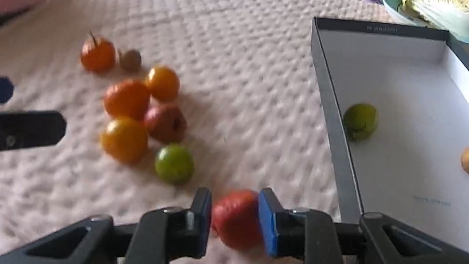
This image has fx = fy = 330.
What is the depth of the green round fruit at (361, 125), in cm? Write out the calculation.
Real span ≈ 2.8 cm
Edge pixels: (356, 103), (365, 139)
Span in pixels = √((365 − 356)² + (139 − 103)²) = 37 px
Depth = focal length × real span ÷ span in pixels = 330 × 2.8 ÷ 37 = 25.0 cm
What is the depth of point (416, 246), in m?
0.071
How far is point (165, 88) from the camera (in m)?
0.283
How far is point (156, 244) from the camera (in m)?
0.075
